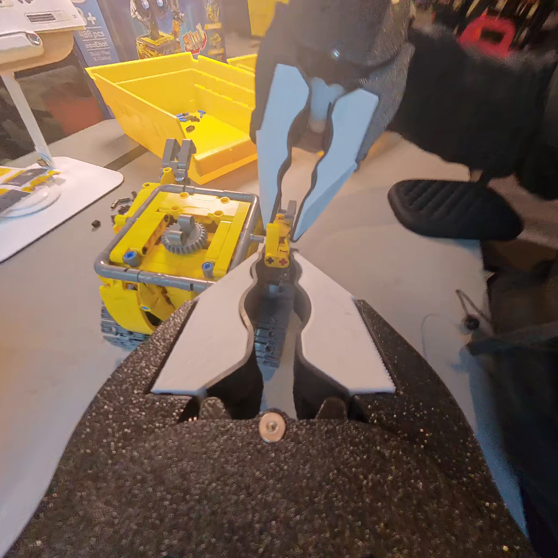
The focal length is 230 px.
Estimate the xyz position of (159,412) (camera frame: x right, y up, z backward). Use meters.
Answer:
(-0.030, -0.033, -0.058)

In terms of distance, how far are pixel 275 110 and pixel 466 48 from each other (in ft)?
0.717

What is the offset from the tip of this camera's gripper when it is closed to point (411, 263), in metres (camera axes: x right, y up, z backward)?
(0.172, 0.006, -0.152)

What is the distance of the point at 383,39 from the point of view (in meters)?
0.138

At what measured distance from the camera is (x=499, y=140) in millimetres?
259

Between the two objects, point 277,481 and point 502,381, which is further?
point 502,381

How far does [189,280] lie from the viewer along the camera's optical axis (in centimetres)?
13.3

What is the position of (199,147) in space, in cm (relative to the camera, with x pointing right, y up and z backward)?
(-15.6, 25.7, -45.8)

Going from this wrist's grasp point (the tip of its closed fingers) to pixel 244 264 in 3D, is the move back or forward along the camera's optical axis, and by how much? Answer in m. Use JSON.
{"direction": "back", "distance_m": 0.034}

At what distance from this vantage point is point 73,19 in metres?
0.294

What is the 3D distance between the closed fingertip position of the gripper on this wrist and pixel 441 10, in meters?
4.493

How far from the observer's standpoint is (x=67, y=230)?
313mm

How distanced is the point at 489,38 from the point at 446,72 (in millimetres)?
1262

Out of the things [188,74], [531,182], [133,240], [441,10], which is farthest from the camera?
[441,10]

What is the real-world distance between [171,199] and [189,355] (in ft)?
0.473

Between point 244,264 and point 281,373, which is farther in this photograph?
point 281,373

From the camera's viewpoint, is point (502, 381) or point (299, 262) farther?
point (502, 381)

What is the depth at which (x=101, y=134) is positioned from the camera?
480 mm

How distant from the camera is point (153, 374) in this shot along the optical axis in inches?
2.64

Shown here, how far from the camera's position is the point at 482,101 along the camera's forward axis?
0.780ft

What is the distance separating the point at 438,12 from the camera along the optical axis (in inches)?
107.63

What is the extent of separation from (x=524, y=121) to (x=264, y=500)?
1.268ft

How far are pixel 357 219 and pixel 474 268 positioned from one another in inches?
6.40

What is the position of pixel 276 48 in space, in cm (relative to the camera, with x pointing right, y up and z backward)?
(-0.2, 14.3, -14.5)

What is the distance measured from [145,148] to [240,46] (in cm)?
56.8

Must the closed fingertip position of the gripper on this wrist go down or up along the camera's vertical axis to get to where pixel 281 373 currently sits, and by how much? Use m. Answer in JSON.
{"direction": "down", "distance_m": 0.102}

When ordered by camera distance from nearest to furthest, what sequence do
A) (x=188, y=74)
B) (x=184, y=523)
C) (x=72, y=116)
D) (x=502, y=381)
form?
(x=184, y=523)
(x=502, y=381)
(x=188, y=74)
(x=72, y=116)
